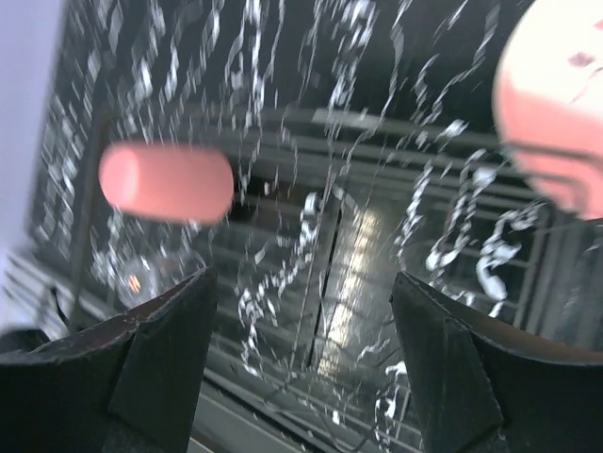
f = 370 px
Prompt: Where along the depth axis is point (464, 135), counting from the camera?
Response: Close to 302 mm.

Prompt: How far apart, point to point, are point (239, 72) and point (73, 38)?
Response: Around 360 mm, point to point.

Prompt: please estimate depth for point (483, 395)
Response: Point (483, 395) sits about 70 mm away.

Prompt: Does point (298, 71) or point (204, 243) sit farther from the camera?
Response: Point (204, 243), it's more distant.

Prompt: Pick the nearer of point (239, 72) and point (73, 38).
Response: It's point (239, 72).

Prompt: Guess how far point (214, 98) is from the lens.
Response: Estimated at 433 mm.

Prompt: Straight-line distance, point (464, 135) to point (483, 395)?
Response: About 274 mm apart.

